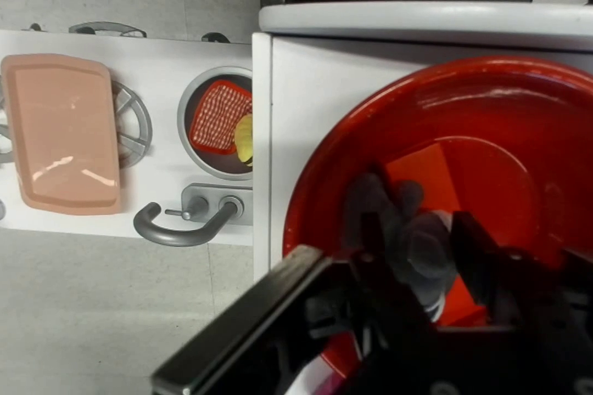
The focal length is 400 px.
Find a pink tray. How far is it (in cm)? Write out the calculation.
Location: (63, 136)
Edge pixels: (53, 54), (69, 213)
Size in the image = sqrt((69 - 53)**2 + (213 - 54)**2) = 160 px
True size ~ 22.6 cm
Depth = focal length * true size / size in the image = 400 * 22.6 / 160 = 56.5 cm
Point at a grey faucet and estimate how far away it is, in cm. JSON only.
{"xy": [179, 233], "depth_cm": 47.0}
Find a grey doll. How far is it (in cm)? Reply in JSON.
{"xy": [430, 249], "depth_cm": 16.1}
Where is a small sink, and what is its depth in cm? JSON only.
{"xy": [187, 128], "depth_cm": 58.1}
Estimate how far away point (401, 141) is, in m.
0.19
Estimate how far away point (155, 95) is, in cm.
57.5
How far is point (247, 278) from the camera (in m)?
1.15
